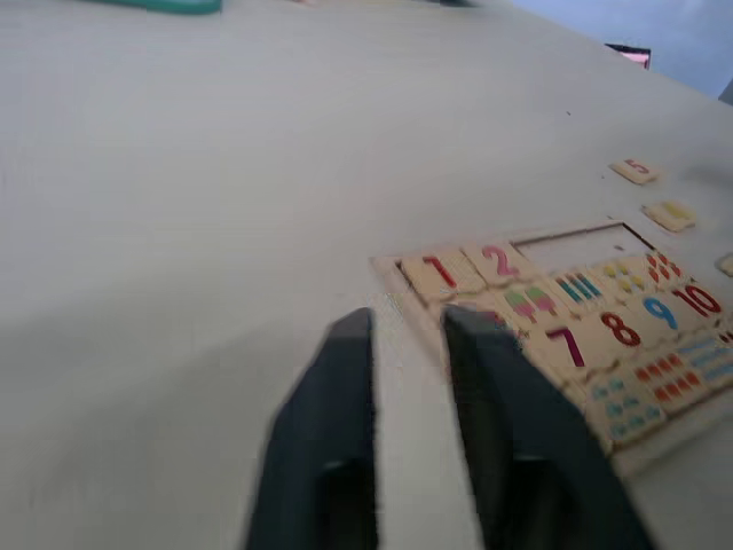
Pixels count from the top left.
From where this photo was taken, how far away is point x=489, y=226 (centimeters)? A rough figure will do. Just the number.
Answer: 26
From where this photo was taken, how far away is point x=635, y=225 (centimeters)? A rough figure will do. Just the number.
Answer: 31
From where this photo was taken, how far away is point x=527, y=299 (centimeters)? A rough figure will do. Just the number.
Answer: 21
